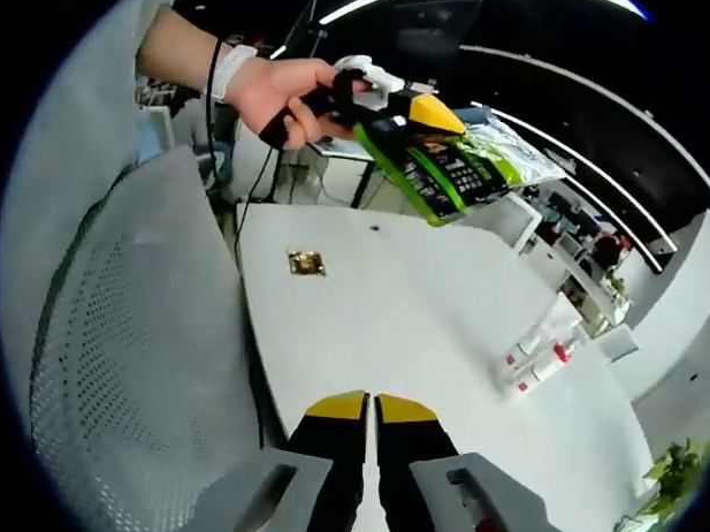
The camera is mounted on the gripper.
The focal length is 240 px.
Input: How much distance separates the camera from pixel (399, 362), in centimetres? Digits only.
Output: 32.1
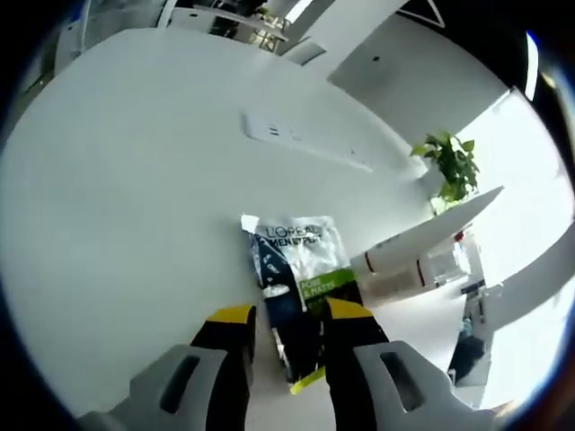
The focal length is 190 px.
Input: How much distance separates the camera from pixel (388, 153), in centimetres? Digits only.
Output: 59.6
